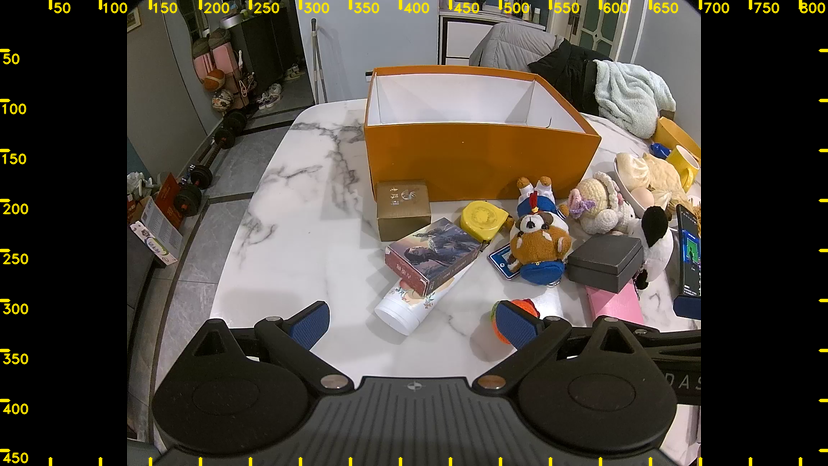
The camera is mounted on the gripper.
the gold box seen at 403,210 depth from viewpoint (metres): 0.29
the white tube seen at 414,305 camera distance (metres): 0.24
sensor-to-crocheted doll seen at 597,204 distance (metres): 0.28
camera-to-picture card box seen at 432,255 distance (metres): 0.26
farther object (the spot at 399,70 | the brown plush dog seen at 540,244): spot at 399,70
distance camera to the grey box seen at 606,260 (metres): 0.23
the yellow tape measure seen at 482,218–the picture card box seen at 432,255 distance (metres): 0.09
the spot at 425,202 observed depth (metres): 0.29
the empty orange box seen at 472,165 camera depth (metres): 0.30
